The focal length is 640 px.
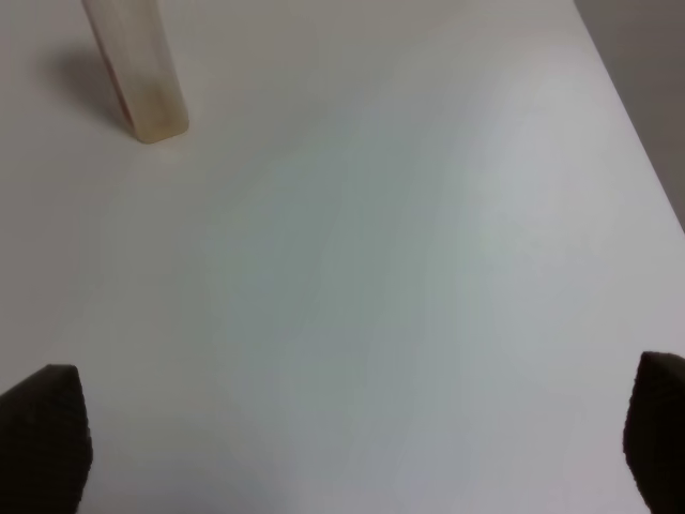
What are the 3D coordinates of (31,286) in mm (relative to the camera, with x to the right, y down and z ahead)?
(-201, 16, 423)

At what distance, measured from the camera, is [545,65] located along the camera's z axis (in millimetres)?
577

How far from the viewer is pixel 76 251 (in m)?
0.441

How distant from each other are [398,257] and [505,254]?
0.075m

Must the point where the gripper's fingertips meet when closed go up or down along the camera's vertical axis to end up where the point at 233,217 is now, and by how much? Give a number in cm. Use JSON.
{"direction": "up", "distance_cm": 6.2}

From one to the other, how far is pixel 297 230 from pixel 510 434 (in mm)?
195

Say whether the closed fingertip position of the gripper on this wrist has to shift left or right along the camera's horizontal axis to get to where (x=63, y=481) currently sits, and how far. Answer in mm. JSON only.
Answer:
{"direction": "left", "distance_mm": 51}

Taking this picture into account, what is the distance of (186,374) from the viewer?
1.279 ft

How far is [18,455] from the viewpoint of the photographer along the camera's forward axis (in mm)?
96

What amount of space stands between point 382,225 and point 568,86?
0.754ft

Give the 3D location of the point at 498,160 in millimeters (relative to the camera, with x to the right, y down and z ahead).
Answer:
(123, -79, 505)

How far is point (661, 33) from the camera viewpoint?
792 millimetres

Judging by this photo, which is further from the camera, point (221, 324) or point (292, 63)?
point (292, 63)

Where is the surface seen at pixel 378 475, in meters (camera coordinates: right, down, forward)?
(0.021, 0.119, 0.358)

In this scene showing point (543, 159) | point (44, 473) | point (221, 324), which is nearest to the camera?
point (44, 473)

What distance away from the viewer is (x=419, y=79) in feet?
1.839

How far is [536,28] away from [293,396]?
1.410 feet

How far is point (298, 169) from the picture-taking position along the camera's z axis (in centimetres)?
49.3

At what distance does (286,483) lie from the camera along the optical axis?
35.4cm

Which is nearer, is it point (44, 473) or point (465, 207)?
point (44, 473)

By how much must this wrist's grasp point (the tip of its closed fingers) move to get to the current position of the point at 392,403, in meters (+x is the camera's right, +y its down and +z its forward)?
(0.026, 0.054, 0.263)

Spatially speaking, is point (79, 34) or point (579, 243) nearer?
point (579, 243)

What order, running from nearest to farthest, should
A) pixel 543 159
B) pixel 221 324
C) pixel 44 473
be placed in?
pixel 44 473 → pixel 221 324 → pixel 543 159

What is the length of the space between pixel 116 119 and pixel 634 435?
48.3cm

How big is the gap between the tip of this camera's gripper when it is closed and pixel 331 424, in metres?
0.263

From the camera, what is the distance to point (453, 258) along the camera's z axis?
44.8 centimetres

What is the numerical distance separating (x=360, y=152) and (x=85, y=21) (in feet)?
0.971
